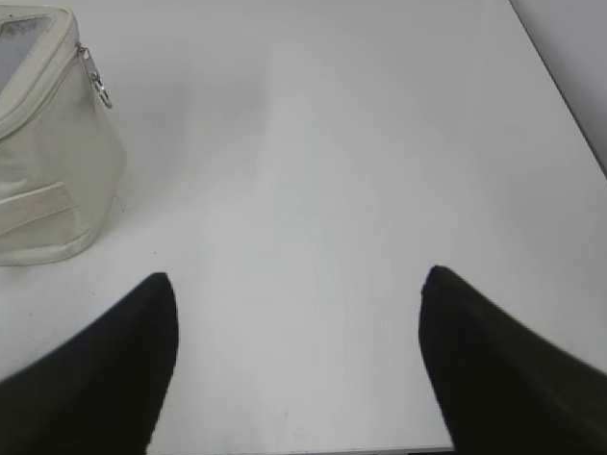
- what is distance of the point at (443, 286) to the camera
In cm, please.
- Around 10.7 cm.
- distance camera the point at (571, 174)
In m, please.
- That's 0.396 m.
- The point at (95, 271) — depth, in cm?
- I'd say 35.4 cm.
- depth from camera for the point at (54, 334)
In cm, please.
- Its depth is about 32.6 cm.
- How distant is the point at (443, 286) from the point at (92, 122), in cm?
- Roughly 31.8 cm.
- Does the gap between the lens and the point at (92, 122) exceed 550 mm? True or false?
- False.
